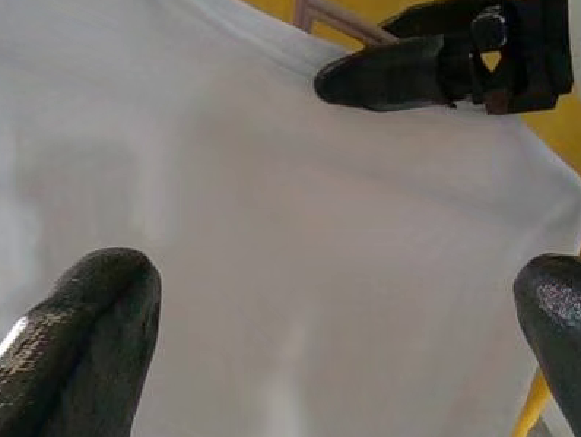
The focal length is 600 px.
Question: quick check: pixel x=577, y=92 or pixel x=44, y=21 closer to cam?
(A) pixel x=577, y=92
(B) pixel x=44, y=21
Answer: A

Question: pixel x=527, y=221 further from lens than pixel x=530, y=37
(A) No
(B) Yes
Answer: B

Question: Please tell me the depth of pixel x=295, y=43 as seen from the camera.
(A) 108 millimetres
(B) 66 millimetres
(C) 292 millimetres
(D) 178 millimetres
Answer: C

Question: closer to camera: pixel x=51, y=167 or pixel x=434, y=32?
(A) pixel x=51, y=167
(B) pixel x=434, y=32
Answer: B

